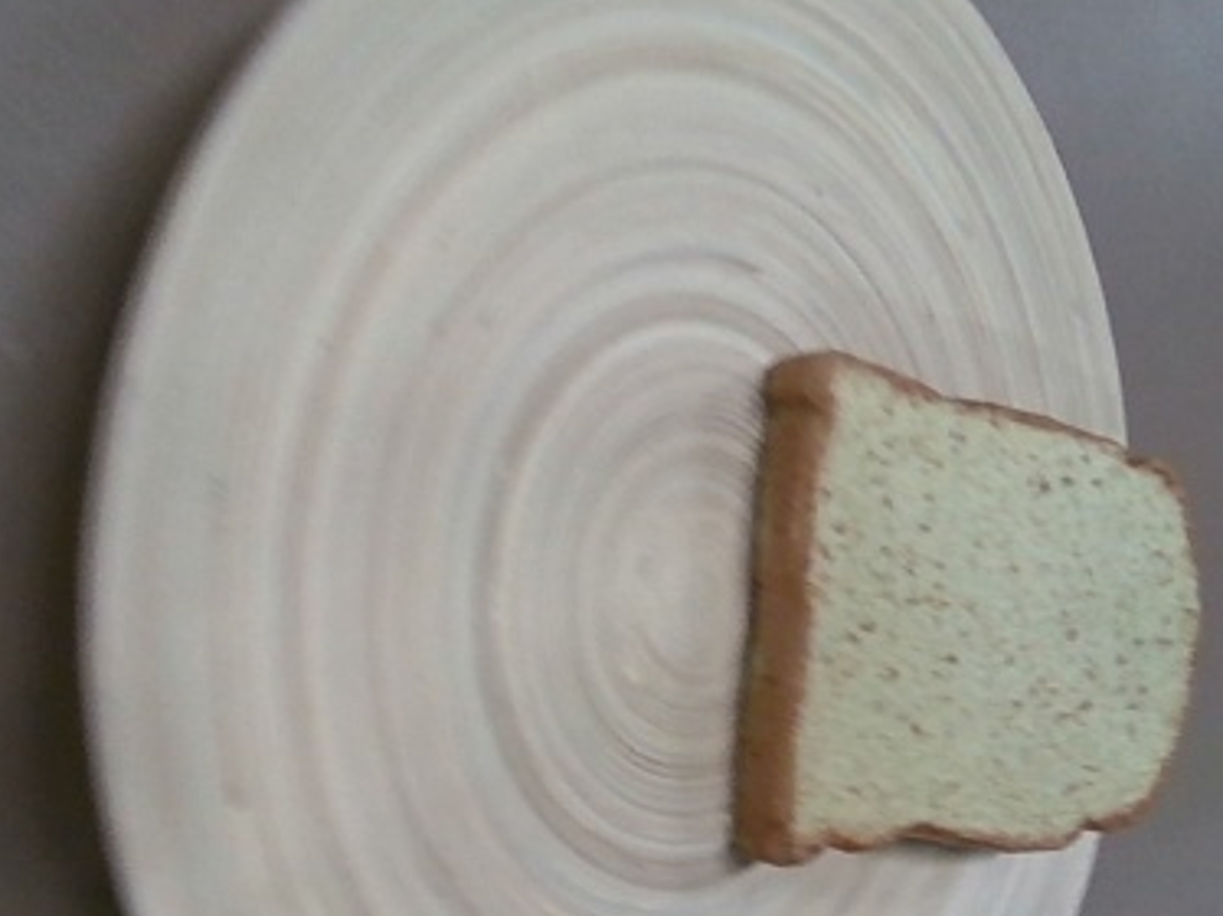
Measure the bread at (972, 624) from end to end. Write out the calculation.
Actual size ≈ 10.6 cm
Edges: (954, 843), (990, 406)
Apparent size = √((990 − 954)² + (843 − 406)²) = 438 px
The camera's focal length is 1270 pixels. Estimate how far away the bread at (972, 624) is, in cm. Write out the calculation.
Depth = focal length × actual size ÷ apparent size = 1270 × 10.6 ÷ 438 = 30.7 cm
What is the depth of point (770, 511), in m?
0.289
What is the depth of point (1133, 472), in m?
0.332
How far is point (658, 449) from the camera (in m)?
0.275
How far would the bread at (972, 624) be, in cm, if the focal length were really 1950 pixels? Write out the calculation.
Depth = focal length × actual size ÷ apparent size = 1950 × 10.6 ÷ 438 = 47.2 cm
